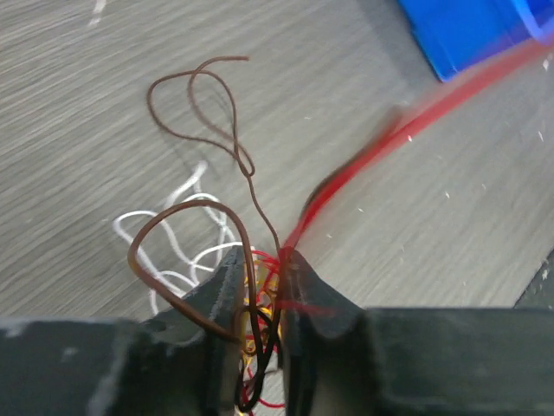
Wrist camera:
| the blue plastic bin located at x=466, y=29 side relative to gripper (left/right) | right |
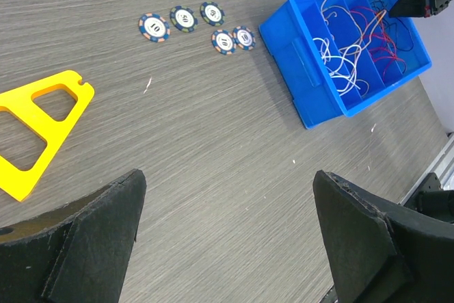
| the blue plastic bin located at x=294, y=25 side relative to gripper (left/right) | right |
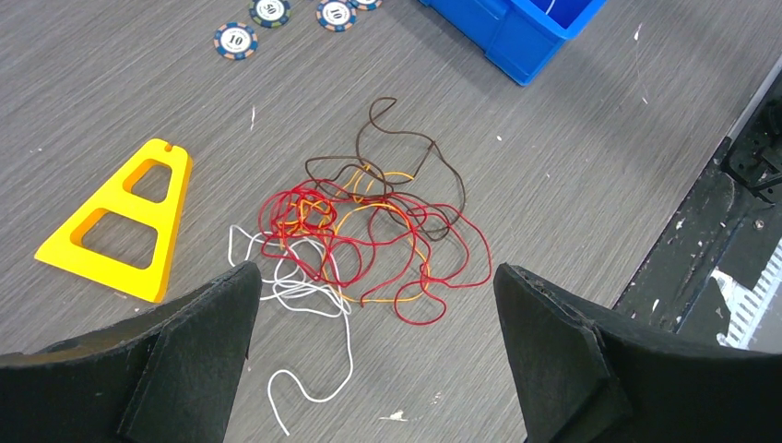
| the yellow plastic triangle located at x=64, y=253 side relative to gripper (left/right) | left |
